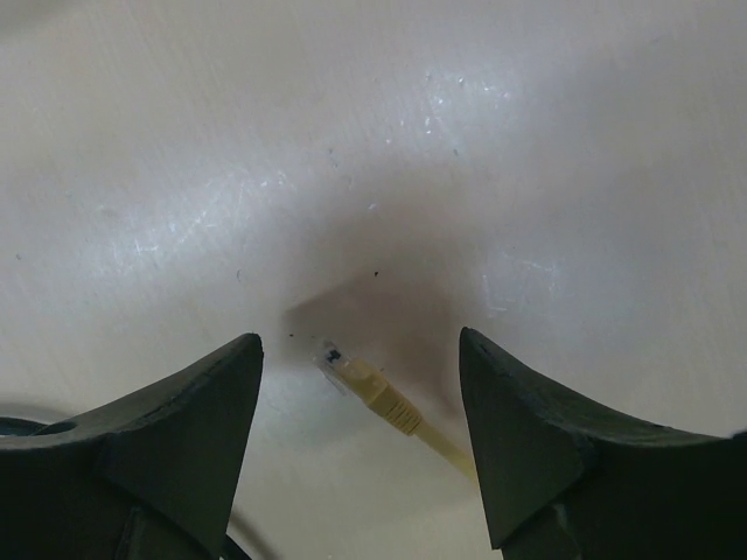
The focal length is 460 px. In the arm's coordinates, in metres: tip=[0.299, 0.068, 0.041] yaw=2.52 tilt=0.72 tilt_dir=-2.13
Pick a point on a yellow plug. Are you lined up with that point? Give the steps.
Yellow plug: pixel (354, 373)
Going straight down, the gripper lands at: (364, 328)
Error right in the image ≈ -0.004 m
Error up in the image ≈ -0.017 m
Image right, in the arm's axes = (cos(yaw), sin(yaw)) = (cos(2.52), sin(2.52)) = (-0.813, 0.582)
Image up, in the arm's axes = (-sin(yaw), cos(yaw)) = (-0.582, -0.813)
Move = error right × image right + error up × image up = -0.004 × (-0.813, 0.582) + (-0.017) × (-0.582, -0.813) = (0.013, 0.011) m
New position = tip + move = (0.299, 0.068) + (0.013, 0.011) = (0.312, 0.079) m
Distance to move = √(0.013² + 0.011²) = 0.017 m
Lined up (within 0.02 m)? 0.017 < 0.02, so yes
